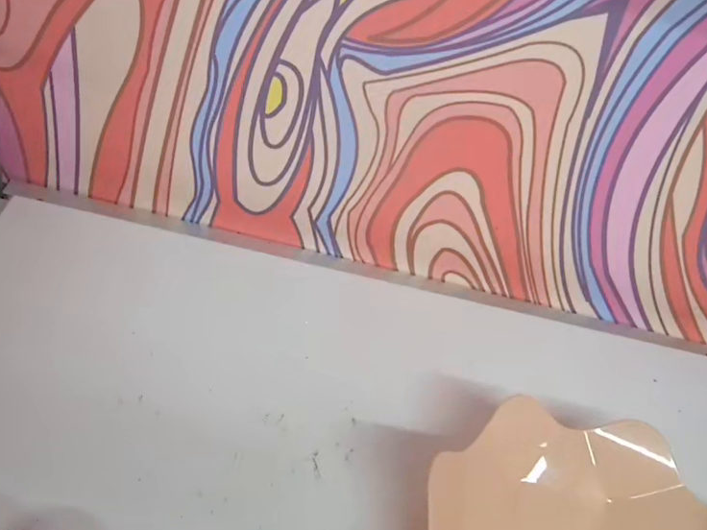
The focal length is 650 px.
Tell me the distance from the viewpoint to the spot at pixel [559, 78]. Answer in m.
Around 0.562 m.
distance camera the spot at pixel [496, 27]
Answer in m.
Around 0.538 m.
How far is the spot at pixel [105, 47] located from the spot at pixel [602, 386] (m)?
Around 0.518 m.
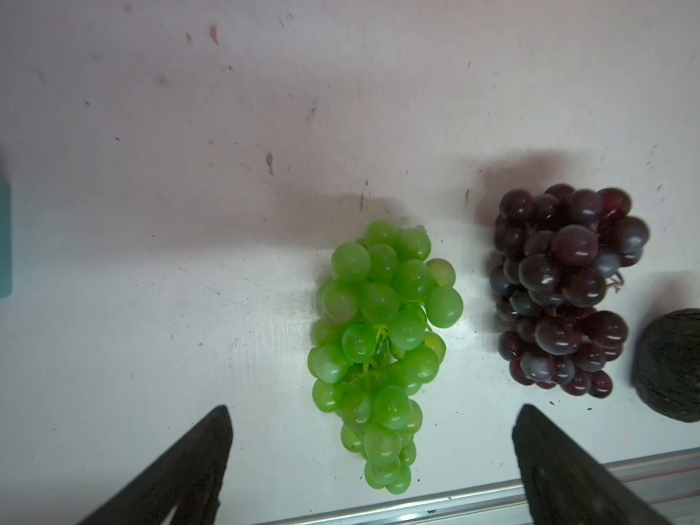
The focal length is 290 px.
Tell me the distance from the viewpoint to the spot at pixel [250, 170]. Answer in m.
Around 0.168 m.
distance camera the spot at pixel [105, 223]
Answer in m.
Around 0.168 m.
How far is the spot at pixel [105, 223] located from the spot at pixel [319, 245] (m)?
Around 0.115 m.
